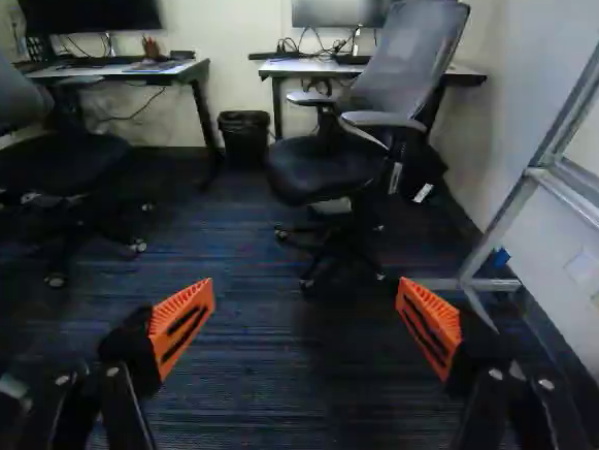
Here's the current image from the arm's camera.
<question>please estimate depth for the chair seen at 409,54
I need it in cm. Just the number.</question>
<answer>81.3</answer>
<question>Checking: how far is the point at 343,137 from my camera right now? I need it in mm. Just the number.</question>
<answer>1129</answer>
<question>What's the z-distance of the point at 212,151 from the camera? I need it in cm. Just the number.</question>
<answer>200.0</answer>
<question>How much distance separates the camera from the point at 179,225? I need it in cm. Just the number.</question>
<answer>150.9</answer>
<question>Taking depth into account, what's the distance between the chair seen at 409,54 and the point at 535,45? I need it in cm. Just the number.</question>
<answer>69.7</answer>
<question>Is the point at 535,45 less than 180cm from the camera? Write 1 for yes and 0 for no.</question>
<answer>1</answer>
